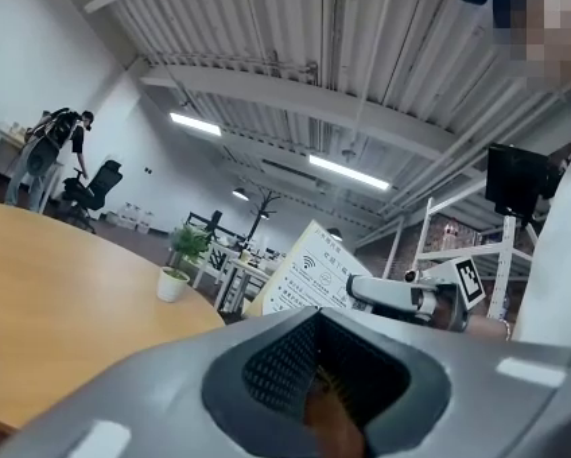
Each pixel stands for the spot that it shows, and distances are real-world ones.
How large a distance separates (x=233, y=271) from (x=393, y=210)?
13.265 feet

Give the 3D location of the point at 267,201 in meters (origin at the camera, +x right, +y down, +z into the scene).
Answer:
(-0.286, -0.425, 3.132)

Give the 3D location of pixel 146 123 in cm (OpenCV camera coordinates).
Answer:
(-339.6, -241.1, 406.2)

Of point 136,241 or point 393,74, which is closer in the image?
point 393,74

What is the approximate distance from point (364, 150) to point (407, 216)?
86.00 inches

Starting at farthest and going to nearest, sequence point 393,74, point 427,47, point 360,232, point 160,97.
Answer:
point 360,232
point 160,97
point 393,74
point 427,47

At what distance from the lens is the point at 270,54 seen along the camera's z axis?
209.0cm

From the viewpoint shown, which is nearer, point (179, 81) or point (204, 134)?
point (179, 81)

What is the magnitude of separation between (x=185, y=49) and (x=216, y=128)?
1471mm

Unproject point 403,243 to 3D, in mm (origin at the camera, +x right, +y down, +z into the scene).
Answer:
(2666, 366, 4165)

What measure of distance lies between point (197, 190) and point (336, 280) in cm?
640.5

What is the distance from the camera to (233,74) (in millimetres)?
2589

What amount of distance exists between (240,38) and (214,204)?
450.6cm

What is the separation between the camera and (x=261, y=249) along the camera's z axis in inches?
108.91

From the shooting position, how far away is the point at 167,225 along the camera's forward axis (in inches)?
229.25

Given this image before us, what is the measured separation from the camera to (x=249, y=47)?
6.846 ft

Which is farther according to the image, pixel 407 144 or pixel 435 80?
pixel 407 144

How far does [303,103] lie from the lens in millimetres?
2308

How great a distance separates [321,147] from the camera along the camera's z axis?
3883mm

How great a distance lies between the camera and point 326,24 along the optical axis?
142.6cm

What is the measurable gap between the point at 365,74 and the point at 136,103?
4.57 m

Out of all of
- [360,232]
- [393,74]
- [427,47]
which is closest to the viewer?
[427,47]

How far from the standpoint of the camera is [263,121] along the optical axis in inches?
148.53
